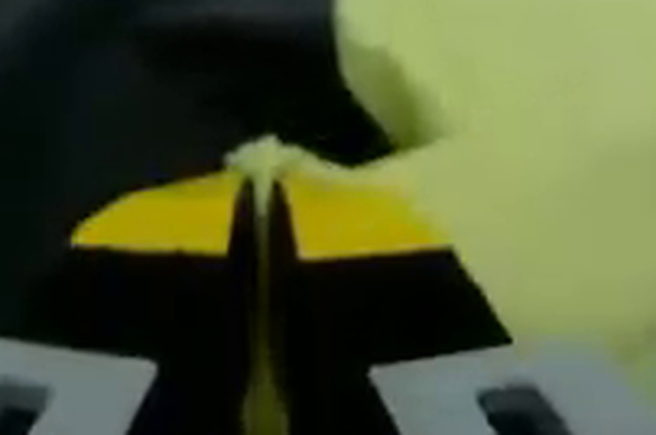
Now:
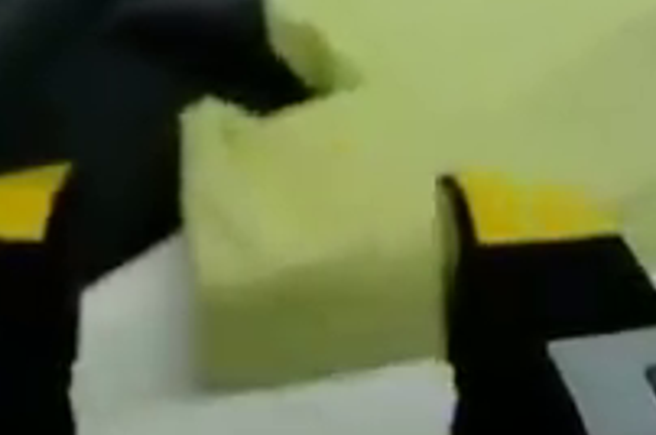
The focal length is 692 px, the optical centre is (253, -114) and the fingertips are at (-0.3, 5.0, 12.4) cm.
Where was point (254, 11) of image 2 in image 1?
[324, 19]
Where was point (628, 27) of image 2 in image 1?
out of view
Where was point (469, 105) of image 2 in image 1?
[572, 154]
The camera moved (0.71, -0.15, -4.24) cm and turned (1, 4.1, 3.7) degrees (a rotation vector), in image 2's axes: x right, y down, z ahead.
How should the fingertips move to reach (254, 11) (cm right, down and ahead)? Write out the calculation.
Same point in image 1: (324, 19)
Lens distortion: small
Without the rotation = (324, 19) rotated by (-1, -4.1, -3.7) degrees = (283, 28)
Parallax in x = 283 - 254 = 29 px
Pixels from centre = 283 - 253 = 30 px
Depth = (focal length * move right - pixels from centre * move ahead) / parallax = (692 * 0.71 - 30 * (-4.24)) / 29 = (491.32 - (-127.2)) / 29 = 618.52 / 29 = 21.3 cm
Right of the camera = (x - centre x) * depth / focal length = (254 - 253) * 21.3 / 692 = 0.0 cm
Down from the camera = (y - centre y) * depth / focal length = (11 - (-114)) * 21.3 / 692 = 3.8 cm
Offset = (right, down, depth) - fingertips = (0.0, 3.8, 21.3) - (-0.3, 5.0, 12.4) = (0.3, -1.2, 8.9) cm
Would the fingertips close on that exact spot? no
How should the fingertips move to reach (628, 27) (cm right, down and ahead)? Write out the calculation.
Same point in image 1: out of view, so can't triangulate
Estimated depth: about 26.0 cm
Right of the camera: about 16.0 cm
Down from the camera: about 6.0 cm
Offset = (right, down, depth) - fingertips = (16.0, 6.0, 26.0) - (-0.3, 5.0, 12.4) = (16.3, 1.0, 13.6) cm
Would the fingertips close on that exact spot? no
